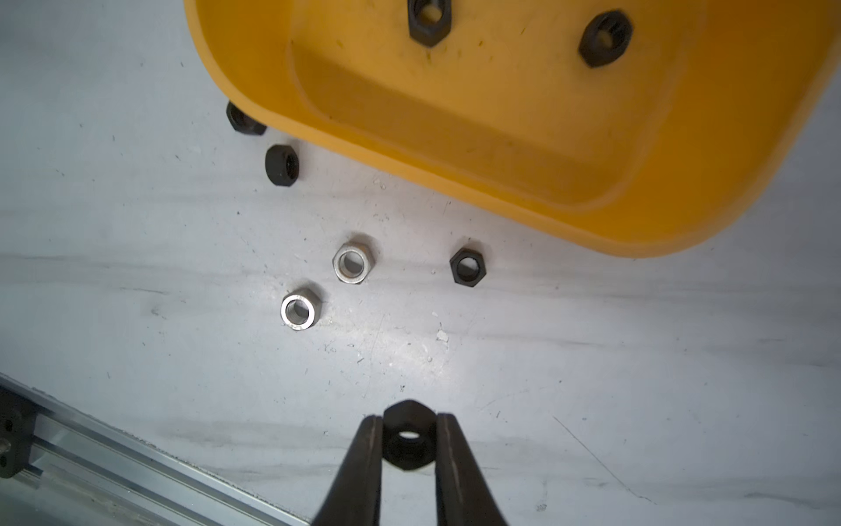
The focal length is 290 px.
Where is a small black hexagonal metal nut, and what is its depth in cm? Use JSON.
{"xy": [468, 271], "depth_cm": 19.1}
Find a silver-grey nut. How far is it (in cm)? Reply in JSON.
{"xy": [351, 260], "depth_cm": 19.6}
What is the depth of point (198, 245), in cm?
20.6
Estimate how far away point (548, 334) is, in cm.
19.7
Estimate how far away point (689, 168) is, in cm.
14.0
